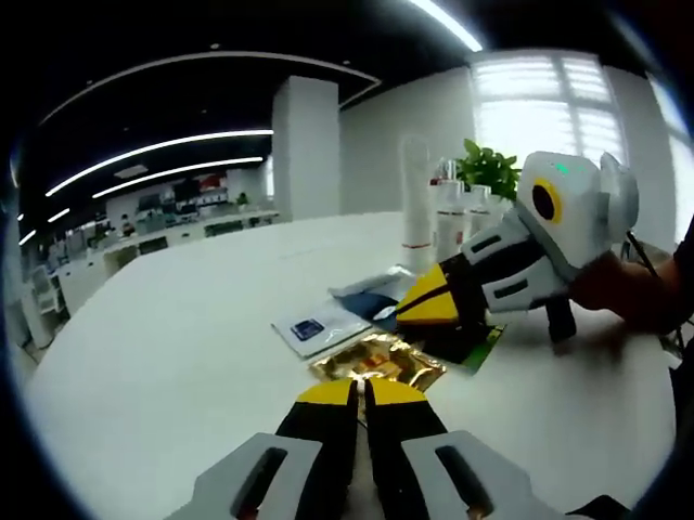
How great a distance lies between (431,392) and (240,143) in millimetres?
5846

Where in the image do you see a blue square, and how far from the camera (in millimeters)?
[318,325], 188 millimeters

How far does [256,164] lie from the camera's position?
15.203 feet

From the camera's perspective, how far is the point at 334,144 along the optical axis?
263.7 centimetres

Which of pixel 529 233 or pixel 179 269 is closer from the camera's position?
pixel 529 233

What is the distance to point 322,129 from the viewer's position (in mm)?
2487

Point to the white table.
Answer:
[163, 347]

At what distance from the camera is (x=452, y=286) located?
159 mm

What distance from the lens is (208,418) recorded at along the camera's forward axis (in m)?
0.092

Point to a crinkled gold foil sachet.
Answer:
(380,359)

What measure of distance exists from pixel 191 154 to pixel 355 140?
12.302 ft

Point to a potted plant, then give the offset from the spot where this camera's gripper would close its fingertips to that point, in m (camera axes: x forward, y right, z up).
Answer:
(488, 173), offset (0.654, 0.541, 0.463)

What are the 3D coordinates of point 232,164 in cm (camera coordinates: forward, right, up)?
(432.3, -290.6, 253.8)

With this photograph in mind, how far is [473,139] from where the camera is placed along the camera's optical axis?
2.012 meters

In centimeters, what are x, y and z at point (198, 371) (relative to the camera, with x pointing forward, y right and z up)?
(12.8, -11.7, -7.1)

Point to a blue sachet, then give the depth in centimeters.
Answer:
[380,299], 22.2 centimeters

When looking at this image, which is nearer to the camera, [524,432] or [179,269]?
[524,432]

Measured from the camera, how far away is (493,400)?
102 mm

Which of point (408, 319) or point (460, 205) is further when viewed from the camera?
point (460, 205)

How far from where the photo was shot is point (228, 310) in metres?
0.218

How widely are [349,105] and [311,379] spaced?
14.439 ft

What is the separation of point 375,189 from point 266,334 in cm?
347.0
